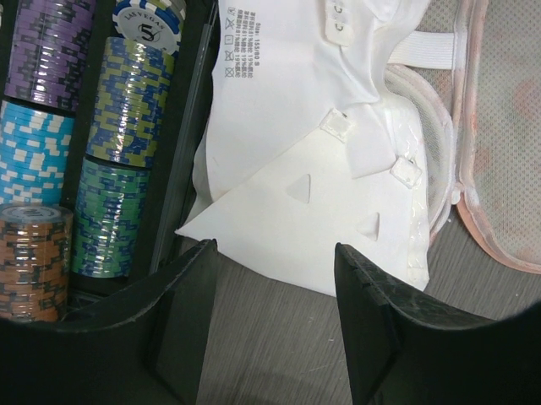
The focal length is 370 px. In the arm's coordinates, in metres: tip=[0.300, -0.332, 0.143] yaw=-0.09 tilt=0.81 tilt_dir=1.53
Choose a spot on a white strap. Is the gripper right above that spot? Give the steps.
White strap: pixel (426, 50)
Where the gripper would land: (283, 223)
Offset right in the image ≈ 0.092 m
Offset up in the image ≈ 0.111 m
Image right, in the arm's axes = (cos(yaw), sin(yaw)) = (cos(-0.09), sin(-0.09)) = (0.996, -0.090)
Image up, in the arm's axes = (-sin(yaw), cos(yaw)) = (0.090, 0.996)
Move = offset right × image right + offset up × image up = 0.092 × (0.996, -0.090) + 0.111 × (0.090, 0.996) = (0.102, 0.102) m
Goal = tip + move = (0.300, -0.332) + (0.102, 0.102) = (0.402, -0.230) m
Length of the move = √(0.102² + 0.102²) = 0.144 m
Lined up (within 0.02 m)? 0.144 ≥ 0.02, so no
